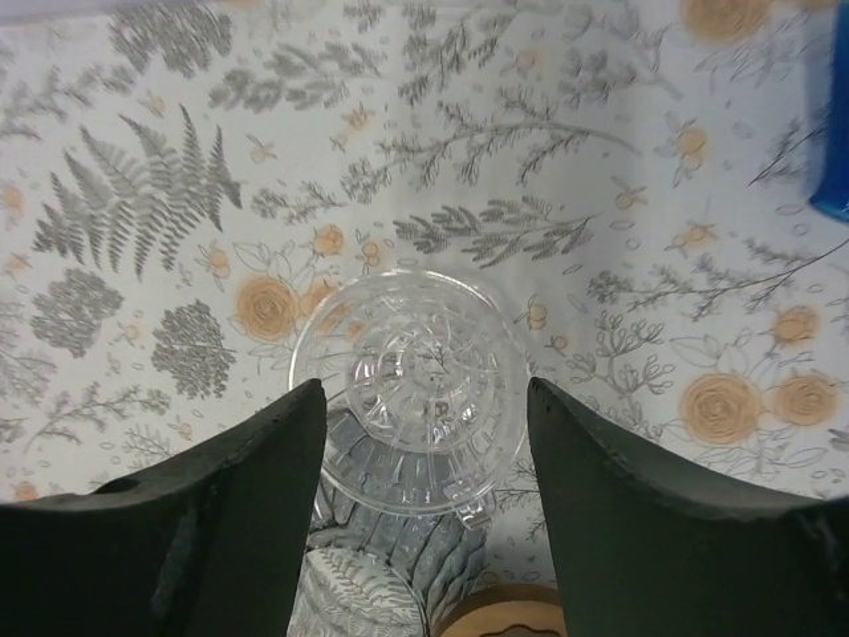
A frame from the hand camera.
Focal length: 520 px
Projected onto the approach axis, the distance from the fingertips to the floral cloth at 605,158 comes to 0.16m.
